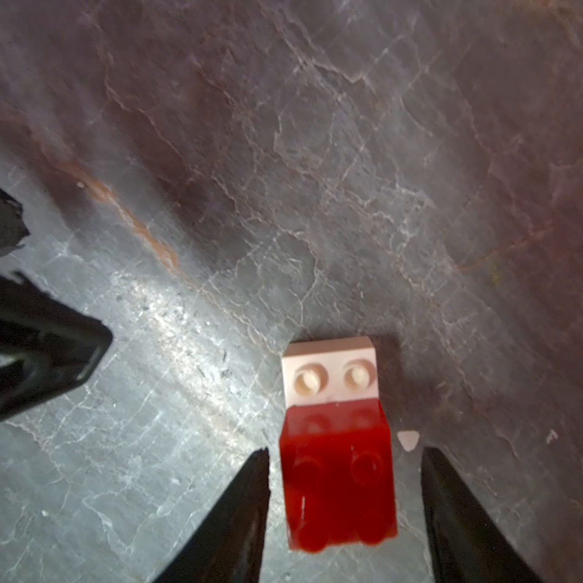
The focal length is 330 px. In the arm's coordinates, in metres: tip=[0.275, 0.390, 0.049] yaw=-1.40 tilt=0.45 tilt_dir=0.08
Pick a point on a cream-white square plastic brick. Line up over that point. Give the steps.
Cream-white square plastic brick: at (329, 369)
Spot straight below the gripper: (343, 472)
Offset right in the image ≈ -0.004 m
Offset up in the image ≈ 0.025 m
Image right, in the arm's axes = (cos(yaw), sin(yaw)) = (cos(-1.40), sin(-1.40)) = (0.170, -0.985)
Image up, in the arm's axes = (-sin(yaw), cos(yaw)) = (0.985, 0.170)
Move = offset right · image right + offset up · image up = -0.004 · (0.170, -0.985) + 0.025 · (0.985, 0.170) = (0.024, 0.008) m
Goal = tip + move = (0.275, 0.390) + (0.024, 0.008) = (0.299, 0.398) m
Length of the move = √(0.024² + 0.008²) = 0.025 m
Already lined up (within 0.02 m)? 0.025 ≥ 0.02, so no
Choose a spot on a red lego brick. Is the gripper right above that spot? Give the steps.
Red lego brick: at (335, 442)
Spot straight below the gripper: (343, 472)
Offset right in the image ≈ -0.002 m
Offset up in the image ≈ 0.010 m
Image right, in the arm's axes = (cos(yaw), sin(yaw)) = (cos(-1.40), sin(-1.40)) = (0.170, -0.985)
Image up, in the arm's axes = (-sin(yaw), cos(yaw)) = (0.985, 0.170)
Move = offset right · image right + offset up · image up = -0.002 · (0.170, -0.985) + 0.010 · (0.985, 0.170) = (0.010, 0.004) m
Goal = tip + move = (0.275, 0.390) + (0.010, 0.004) = (0.285, 0.394) m
Length of the move = √(0.010² + 0.004²) = 0.011 m
Lined up (within 0.02 m)? 0.011 < 0.02, so yes
